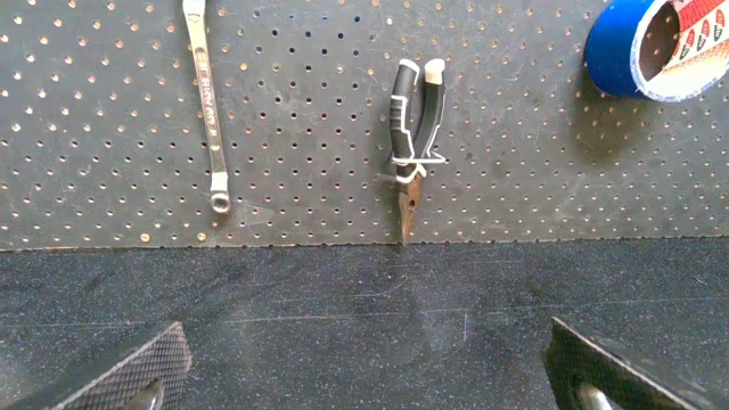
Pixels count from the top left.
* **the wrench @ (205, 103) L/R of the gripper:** Left
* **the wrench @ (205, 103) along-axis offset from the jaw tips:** 22 cm
